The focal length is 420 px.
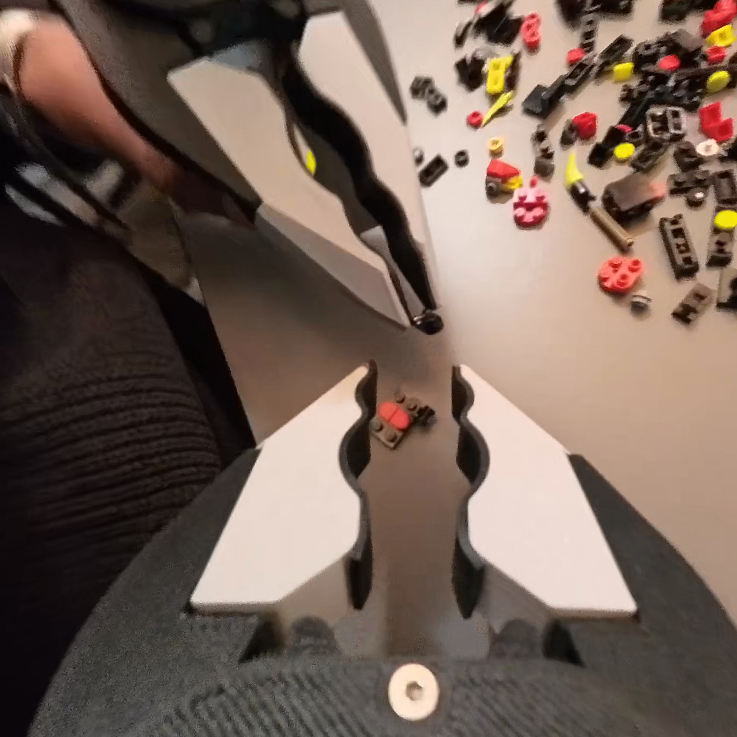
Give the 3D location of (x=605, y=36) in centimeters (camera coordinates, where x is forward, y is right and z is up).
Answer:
(22.7, 13.0, 17.7)

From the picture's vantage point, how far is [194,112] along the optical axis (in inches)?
5.35

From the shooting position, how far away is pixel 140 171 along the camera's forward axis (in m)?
0.18

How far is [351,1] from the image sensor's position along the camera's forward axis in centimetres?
15.7

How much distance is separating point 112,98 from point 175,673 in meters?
0.15

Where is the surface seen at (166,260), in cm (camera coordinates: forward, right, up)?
(29.8, -12.8, 6.7)

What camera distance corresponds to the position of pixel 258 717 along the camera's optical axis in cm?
4.6

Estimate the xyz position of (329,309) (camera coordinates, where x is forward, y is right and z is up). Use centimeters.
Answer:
(22.2, -1.8, 2.8)

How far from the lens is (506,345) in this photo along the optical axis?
0.594 feet

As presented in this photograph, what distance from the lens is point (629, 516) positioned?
0.07m

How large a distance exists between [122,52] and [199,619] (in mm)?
147

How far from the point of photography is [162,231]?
33.1 cm

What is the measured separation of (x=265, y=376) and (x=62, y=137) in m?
0.13

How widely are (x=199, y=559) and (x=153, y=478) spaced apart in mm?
101

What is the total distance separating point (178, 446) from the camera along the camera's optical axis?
16.9 cm

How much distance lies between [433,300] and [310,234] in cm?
5.0

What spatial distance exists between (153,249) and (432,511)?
0.27 metres

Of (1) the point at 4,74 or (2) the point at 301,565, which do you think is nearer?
(2) the point at 301,565

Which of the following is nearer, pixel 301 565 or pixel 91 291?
pixel 301 565

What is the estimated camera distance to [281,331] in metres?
0.23
